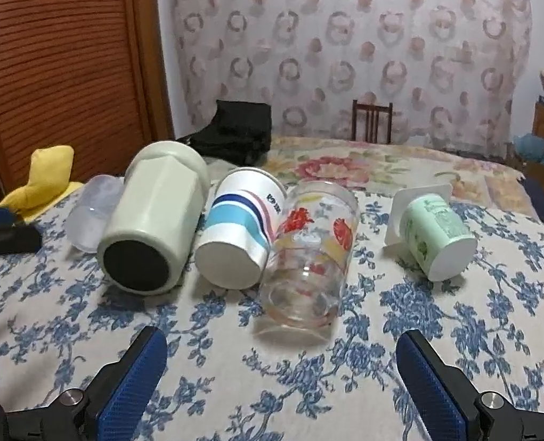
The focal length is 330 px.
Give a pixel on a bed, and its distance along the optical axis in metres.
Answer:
(344, 421), 0.149 metres

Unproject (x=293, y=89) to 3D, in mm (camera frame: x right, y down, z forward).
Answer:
(131, -820, 1938)

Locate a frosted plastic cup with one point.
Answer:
[94, 211]

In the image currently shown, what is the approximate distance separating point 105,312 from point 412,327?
23.2 cm

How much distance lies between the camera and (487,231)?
0.291 m

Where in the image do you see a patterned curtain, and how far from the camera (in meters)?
(344, 33), 1.673 meters

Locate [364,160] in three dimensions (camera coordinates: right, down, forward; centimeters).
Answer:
(34.2, -22.5, 117.6)

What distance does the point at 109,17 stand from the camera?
934mm

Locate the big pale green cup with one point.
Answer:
(155,216)

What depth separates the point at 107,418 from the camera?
62mm

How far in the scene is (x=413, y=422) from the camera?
14.2cm

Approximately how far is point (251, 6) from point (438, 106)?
128.6 centimetres

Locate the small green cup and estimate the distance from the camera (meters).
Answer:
(437, 230), 0.222 meters

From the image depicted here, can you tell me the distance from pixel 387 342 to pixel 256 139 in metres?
1.056

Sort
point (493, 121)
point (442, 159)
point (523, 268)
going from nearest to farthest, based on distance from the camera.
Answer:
1. point (523, 268)
2. point (442, 159)
3. point (493, 121)

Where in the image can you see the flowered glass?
(309, 256)

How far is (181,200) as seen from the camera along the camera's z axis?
26.1 centimetres

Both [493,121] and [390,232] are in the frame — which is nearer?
[390,232]

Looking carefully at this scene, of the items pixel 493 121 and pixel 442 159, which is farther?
pixel 493 121

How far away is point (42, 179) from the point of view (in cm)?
58.9

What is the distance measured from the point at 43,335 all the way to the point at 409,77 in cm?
201.1

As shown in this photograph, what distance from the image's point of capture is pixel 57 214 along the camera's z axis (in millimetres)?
396

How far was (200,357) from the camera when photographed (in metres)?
0.195
